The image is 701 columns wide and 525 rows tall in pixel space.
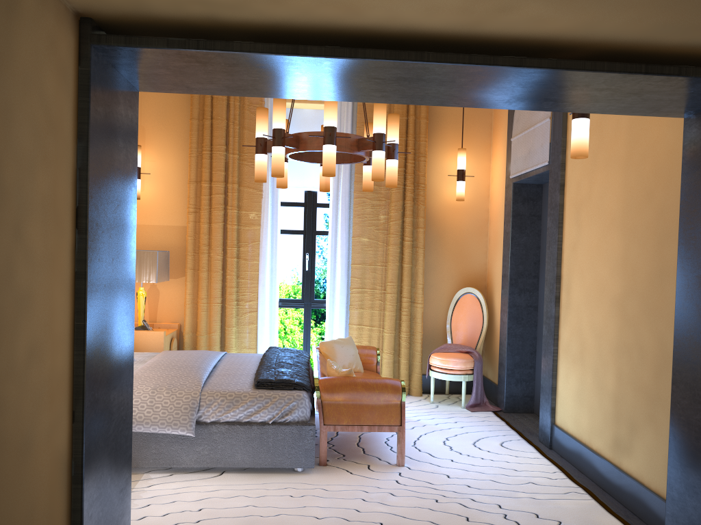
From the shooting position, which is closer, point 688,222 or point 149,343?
point 688,222

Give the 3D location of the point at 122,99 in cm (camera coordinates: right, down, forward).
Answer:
(-89, -69, 238)

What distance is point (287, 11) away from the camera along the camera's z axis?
6.29 ft

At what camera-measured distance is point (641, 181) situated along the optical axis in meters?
3.53

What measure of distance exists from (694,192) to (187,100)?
495cm

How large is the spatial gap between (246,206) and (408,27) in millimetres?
4286

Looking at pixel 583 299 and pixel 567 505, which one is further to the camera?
pixel 583 299

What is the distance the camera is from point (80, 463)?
81.3 inches

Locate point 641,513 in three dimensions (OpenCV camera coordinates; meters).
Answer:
(1.63, 1.33, 3.39)

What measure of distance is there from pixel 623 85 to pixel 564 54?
0.90 feet

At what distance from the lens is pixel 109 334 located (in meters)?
2.30

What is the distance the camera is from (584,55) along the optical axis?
2.24 meters

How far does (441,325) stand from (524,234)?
1.38m

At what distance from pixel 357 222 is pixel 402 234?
485 mm

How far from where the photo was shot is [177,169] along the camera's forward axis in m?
6.21

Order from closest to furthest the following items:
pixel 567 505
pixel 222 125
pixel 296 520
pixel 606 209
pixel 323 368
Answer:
1. pixel 296 520
2. pixel 567 505
3. pixel 606 209
4. pixel 323 368
5. pixel 222 125

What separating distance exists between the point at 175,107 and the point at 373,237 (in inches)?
95.1

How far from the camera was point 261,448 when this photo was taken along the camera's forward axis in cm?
389

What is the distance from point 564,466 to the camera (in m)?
4.26

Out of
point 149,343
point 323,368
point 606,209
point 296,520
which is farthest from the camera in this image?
point 149,343

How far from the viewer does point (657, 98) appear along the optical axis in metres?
2.46

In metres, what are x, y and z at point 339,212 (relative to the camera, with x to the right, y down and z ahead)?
(-0.11, -0.65, 6.22)

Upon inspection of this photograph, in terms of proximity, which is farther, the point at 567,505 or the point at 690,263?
the point at 567,505
